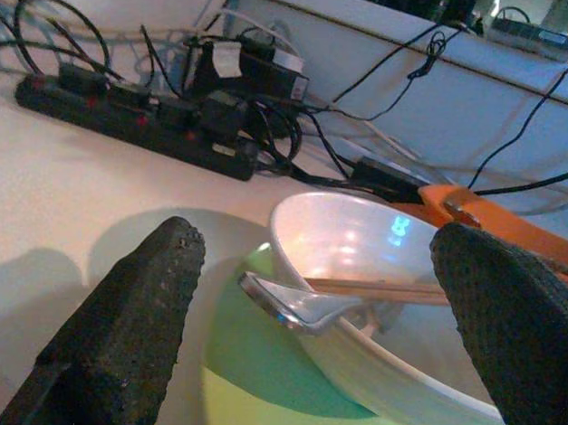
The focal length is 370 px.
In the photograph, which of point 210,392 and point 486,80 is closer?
point 210,392

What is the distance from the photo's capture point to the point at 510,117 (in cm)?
46.9

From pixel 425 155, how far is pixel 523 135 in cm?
12.4

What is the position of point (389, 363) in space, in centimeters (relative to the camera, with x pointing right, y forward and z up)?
(3.2, 11.1, -4.7)

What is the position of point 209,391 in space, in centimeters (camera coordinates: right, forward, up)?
(-3.1, 14.9, -7.4)

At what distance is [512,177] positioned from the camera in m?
0.481

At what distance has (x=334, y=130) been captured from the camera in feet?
1.963

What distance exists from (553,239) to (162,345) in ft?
1.496

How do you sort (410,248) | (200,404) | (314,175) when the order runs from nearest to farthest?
(200,404)
(410,248)
(314,175)

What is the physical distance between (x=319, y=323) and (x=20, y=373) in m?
0.124

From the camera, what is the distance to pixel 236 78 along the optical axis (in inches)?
20.82

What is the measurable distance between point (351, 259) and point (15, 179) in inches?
9.24

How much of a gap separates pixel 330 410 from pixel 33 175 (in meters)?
0.255

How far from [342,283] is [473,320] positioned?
9.9cm

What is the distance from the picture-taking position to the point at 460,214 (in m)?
0.320

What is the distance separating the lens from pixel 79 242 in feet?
0.718

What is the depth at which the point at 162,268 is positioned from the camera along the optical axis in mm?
76

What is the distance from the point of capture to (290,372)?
0.562 ft

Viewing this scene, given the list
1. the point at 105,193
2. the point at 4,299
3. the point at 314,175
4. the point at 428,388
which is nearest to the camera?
the point at 428,388

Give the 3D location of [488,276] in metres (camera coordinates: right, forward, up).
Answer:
(0.044, 0.077, -0.014)

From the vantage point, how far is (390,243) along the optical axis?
0.230 m

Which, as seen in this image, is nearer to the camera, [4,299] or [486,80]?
[4,299]
